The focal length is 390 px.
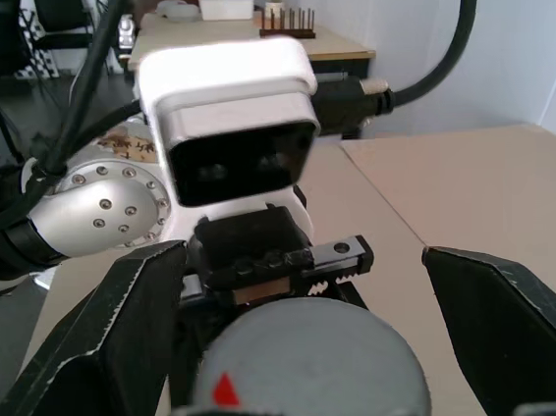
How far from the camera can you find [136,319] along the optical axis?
0.067 metres

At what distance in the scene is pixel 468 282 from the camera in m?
0.083

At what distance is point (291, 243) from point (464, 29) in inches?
3.62

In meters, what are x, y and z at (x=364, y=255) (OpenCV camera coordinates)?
(0.030, 0.017, 0.135)

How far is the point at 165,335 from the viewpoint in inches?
3.13

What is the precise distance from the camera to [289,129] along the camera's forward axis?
0.336ft

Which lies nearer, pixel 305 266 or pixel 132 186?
pixel 305 266

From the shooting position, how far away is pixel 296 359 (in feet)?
0.265

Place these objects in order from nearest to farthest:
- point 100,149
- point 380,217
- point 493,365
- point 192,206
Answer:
1. point 493,365
2. point 192,206
3. point 100,149
4. point 380,217

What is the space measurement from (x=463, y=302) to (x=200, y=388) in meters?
0.060

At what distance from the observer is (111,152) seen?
19.8 cm

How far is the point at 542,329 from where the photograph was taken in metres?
0.063

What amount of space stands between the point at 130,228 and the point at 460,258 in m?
0.176

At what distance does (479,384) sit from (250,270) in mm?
69

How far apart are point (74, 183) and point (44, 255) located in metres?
0.048

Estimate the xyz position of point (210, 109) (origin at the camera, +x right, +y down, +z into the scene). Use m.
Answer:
(-0.017, -0.024, 0.096)

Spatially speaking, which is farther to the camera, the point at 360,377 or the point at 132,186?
the point at 132,186

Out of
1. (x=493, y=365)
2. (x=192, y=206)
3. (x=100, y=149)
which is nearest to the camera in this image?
(x=493, y=365)

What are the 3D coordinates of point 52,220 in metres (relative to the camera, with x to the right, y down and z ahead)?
(-0.118, 0.006, 0.201)

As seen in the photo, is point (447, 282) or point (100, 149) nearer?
point (447, 282)

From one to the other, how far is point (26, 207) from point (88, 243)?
0.151 ft

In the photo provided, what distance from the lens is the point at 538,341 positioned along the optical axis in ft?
0.208

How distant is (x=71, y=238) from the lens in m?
0.209
